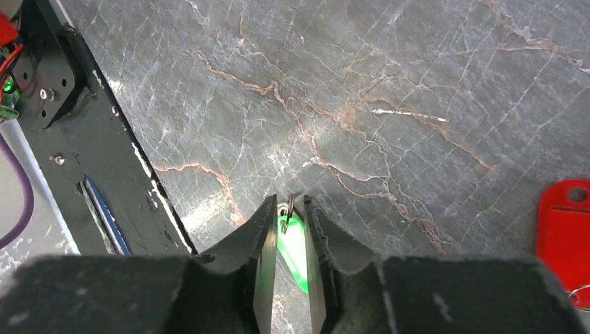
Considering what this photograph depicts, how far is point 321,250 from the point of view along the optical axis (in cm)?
8.3

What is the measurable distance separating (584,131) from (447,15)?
0.070 meters

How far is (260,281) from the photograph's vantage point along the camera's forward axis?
78mm

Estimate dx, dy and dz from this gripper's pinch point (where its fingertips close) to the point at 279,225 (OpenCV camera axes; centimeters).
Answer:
(-0.7, 1.6, 2.3)

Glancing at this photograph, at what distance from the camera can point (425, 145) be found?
0.451 ft

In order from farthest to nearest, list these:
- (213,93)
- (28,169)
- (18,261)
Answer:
(18,261) > (28,169) > (213,93)

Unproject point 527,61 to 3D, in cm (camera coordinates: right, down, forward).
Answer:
(9.3, -4.2, 11.9)

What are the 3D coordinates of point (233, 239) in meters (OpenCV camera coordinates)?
(-0.018, 0.022, 0.091)

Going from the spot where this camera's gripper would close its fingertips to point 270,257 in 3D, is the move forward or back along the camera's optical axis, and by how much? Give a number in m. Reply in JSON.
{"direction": "back", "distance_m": 0.044}

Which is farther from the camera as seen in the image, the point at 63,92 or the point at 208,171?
the point at 63,92

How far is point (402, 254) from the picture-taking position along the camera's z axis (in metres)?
0.147

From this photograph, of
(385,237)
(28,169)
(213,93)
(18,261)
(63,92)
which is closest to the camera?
(385,237)

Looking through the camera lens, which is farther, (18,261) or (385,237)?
(18,261)

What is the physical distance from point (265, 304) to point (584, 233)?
12.1 centimetres

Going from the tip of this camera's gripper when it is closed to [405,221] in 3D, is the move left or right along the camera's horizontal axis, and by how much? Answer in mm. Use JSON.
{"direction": "right", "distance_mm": 56}

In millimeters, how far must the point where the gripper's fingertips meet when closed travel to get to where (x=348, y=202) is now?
31

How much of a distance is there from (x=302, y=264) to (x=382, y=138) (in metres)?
0.082

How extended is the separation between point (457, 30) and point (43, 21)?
29.7cm

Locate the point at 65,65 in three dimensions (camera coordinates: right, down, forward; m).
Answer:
(-0.177, -0.080, 0.232)

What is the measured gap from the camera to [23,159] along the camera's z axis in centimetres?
28.5

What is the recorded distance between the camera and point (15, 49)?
0.815 ft

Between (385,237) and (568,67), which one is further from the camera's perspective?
(385,237)

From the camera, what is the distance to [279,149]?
17.0cm

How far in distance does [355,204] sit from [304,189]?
0.095 feet

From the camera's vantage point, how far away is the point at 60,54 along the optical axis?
0.233m

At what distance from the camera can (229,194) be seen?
18.8 centimetres

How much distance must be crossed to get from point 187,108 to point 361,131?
0.377 ft
